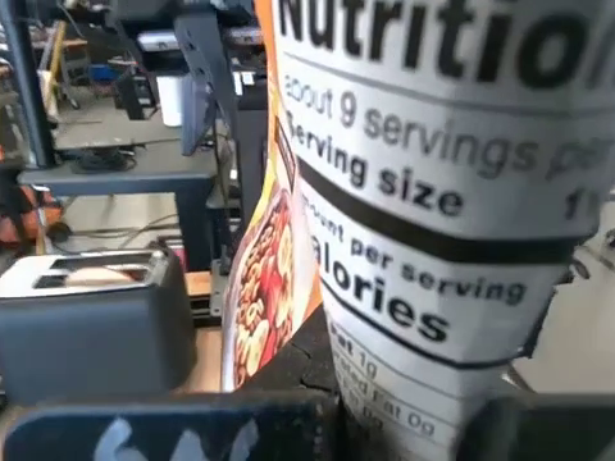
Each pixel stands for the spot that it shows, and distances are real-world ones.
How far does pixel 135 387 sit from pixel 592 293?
2418mm

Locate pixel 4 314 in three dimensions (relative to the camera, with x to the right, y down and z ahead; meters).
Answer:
(-0.365, 0.101, 0.502)

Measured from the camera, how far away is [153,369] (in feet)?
1.814

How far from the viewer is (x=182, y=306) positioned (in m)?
0.597

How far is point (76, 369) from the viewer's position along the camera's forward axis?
541 mm

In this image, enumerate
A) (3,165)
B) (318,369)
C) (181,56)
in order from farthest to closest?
(3,165)
(181,56)
(318,369)

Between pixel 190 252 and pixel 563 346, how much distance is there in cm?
172.3

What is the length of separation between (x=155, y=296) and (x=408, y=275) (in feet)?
1.710

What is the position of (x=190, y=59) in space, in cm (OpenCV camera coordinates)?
(-7.9, -11.6, 28.3)

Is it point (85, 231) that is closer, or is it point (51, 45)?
point (51, 45)

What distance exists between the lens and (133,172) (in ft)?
3.421

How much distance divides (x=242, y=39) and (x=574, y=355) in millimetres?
2071

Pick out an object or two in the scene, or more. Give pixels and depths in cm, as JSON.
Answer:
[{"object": "black-and-silver toaster", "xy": [89, 322], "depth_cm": 51.5}]

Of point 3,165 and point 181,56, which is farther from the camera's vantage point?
point 3,165

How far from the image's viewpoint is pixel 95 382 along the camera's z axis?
552 mm

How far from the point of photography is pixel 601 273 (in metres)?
2.367

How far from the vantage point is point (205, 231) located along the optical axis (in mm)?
1097

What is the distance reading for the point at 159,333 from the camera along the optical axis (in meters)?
0.541
